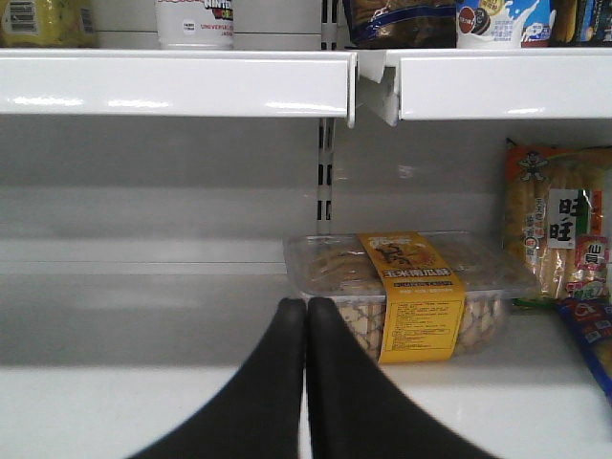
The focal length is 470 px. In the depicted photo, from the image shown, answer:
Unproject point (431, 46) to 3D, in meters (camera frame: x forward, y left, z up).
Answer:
(0.459, -0.121, 0.162)

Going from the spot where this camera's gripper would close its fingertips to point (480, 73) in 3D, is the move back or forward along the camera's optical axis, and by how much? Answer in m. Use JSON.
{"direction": "forward", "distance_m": 0.094}

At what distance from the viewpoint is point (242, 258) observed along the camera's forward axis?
2.144ft

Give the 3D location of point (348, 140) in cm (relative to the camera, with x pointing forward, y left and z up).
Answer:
(59.9, -5.4, 9.4)

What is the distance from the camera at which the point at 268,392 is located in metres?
0.08

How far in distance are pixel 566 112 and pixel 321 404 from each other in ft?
0.64

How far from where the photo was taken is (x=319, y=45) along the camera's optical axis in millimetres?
562

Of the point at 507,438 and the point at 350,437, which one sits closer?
the point at 350,437

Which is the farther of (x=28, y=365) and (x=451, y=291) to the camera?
(x=28, y=365)

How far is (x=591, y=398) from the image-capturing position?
0.43 metres

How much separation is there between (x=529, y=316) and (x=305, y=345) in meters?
0.54

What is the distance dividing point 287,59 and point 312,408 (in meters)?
0.18

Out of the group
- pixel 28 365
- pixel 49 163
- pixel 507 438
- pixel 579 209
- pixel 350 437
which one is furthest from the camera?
pixel 49 163

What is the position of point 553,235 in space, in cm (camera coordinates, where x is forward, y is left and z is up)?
(55.9, -28.9, -2.4)

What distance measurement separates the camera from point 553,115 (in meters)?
0.22

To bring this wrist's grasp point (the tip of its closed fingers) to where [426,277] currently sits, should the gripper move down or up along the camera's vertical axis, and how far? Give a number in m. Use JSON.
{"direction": "down", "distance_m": 0.029}

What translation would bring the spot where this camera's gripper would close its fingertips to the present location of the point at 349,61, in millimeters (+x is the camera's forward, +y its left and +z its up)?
(116, -22, 106)

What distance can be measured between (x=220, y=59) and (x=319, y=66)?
0.05 m

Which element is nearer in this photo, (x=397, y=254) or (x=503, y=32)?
(x=503, y=32)

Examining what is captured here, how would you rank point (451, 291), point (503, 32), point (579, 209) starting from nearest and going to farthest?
point (503, 32) < point (451, 291) < point (579, 209)

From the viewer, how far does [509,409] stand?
414mm

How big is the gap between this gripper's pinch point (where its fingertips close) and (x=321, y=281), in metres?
0.34

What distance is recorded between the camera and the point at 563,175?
560mm

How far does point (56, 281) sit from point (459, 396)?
0.52 meters

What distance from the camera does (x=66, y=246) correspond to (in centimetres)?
64.7

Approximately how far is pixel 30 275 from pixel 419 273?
52.6 cm

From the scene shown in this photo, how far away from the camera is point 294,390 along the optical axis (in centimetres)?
7.7
